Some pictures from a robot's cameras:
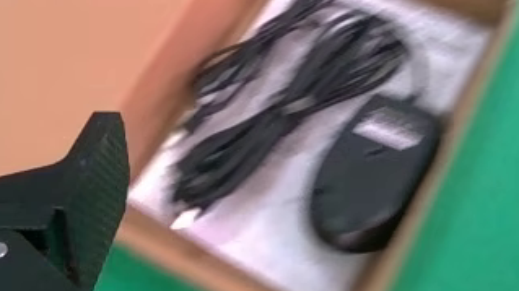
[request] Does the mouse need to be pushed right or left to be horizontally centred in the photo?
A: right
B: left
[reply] B
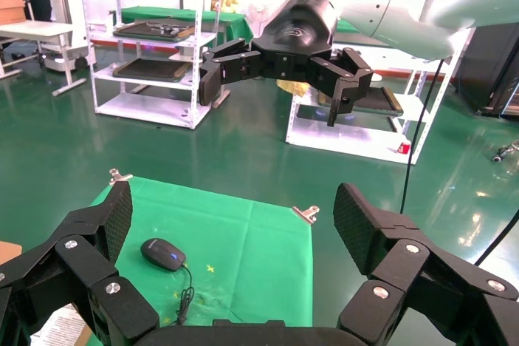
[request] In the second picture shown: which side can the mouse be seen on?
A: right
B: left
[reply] B
